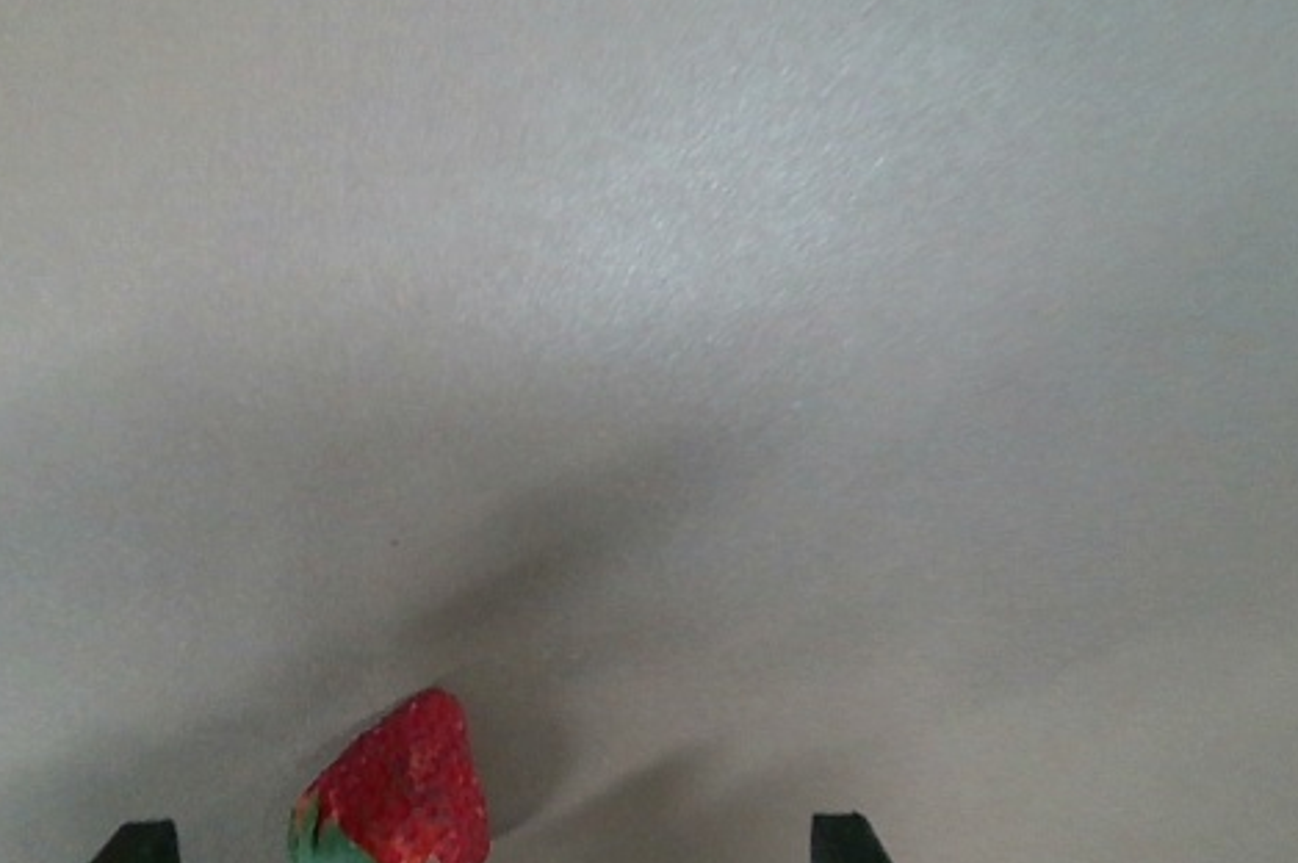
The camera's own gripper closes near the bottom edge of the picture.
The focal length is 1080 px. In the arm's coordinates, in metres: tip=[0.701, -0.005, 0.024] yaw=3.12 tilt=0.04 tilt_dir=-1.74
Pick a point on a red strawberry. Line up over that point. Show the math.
Red strawberry: pixel (391, 822)
Spot straight below the gripper: (506, 763)
Error right in the image ≈ -0.017 m
Error up in the image ≈ 0.001 m
Image right, in the arm's axes = (cos(yaw), sin(yaw)) = (cos(3.12), sin(3.12)) = (-1.000, 0.022)
Image up, in the arm's axes = (-sin(yaw), cos(yaw)) = (-0.022, -1.000)
Move = error right × image right + error up × image up = -0.017 × (-1.000, 0.022) + 0.001 × (-0.022, -1.000) = (0.017, -0.001) m
Target = tip + move = (0.701, -0.005) + (0.017, -0.001) = (0.718, -0.006) m
Distance to move = √(0.017² + (-0.001)²) = 0.017 m
Lined up before moving (within 0.02 m)? 0.017 < 0.02, so yes
